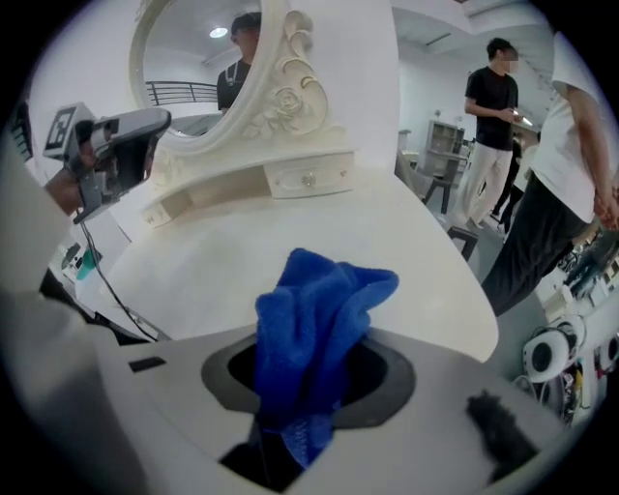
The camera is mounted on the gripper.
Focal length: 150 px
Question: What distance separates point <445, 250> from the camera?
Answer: Roughly 5.8 in.

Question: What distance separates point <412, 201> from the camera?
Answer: Roughly 9.1 in.

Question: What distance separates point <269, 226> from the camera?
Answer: Roughly 9.3 in.

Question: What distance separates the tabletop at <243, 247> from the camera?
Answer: Roughly 8.2 in.

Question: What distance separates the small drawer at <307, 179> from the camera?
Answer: Roughly 10.1 in.

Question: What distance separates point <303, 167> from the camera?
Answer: Roughly 9.6 in.

